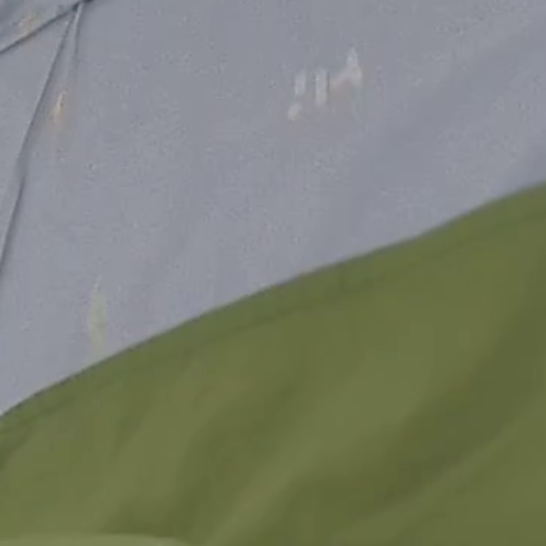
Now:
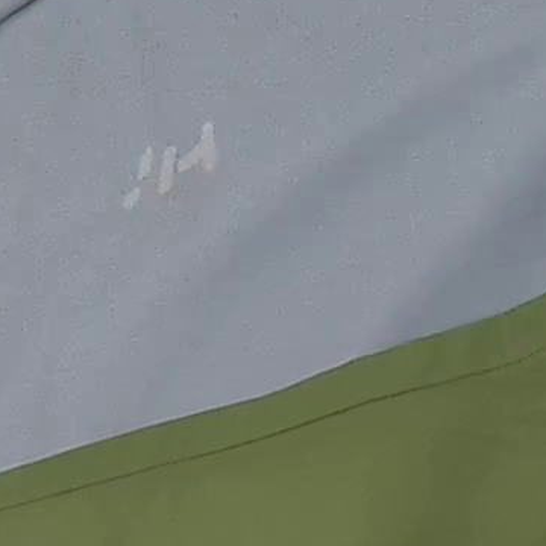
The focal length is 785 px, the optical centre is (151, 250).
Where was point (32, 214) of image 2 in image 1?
[194, 128]
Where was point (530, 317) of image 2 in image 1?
out of view
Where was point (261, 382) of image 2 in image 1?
[412, 228]
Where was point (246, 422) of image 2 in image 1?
[403, 254]
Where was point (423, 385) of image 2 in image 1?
[533, 216]
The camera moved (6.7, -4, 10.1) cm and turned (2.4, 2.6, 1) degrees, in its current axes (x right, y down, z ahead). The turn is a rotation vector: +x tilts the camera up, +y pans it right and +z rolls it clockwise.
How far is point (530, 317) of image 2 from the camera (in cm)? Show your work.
Match in image 1: out of view, so can't triangulate
Depth: about 18.7 cm
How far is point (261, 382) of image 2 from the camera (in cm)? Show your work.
Match in image 1: (412, 228)
Lens distortion: too large to triangulate
Depth: about 24.9 cm
